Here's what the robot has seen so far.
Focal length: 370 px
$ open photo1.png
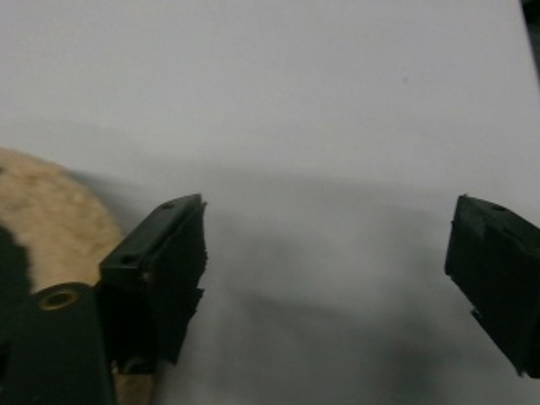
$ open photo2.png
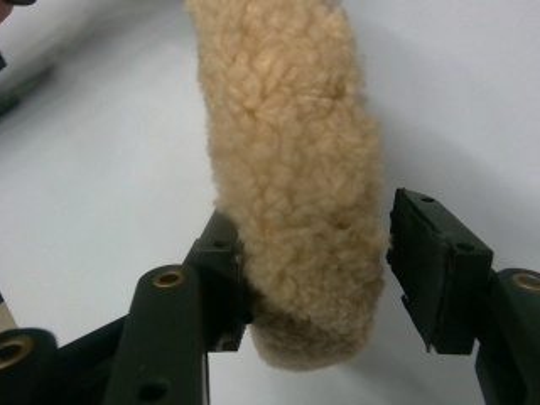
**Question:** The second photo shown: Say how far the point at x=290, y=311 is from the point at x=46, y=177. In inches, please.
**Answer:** Approx. 9.1 inches.

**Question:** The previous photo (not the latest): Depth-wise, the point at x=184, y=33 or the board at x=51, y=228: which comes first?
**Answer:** The board at x=51, y=228.

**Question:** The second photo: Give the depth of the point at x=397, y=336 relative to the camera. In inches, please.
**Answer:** Approx. 5.8 inches.

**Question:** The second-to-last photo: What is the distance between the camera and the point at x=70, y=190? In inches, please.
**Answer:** Approx. 4.1 inches.

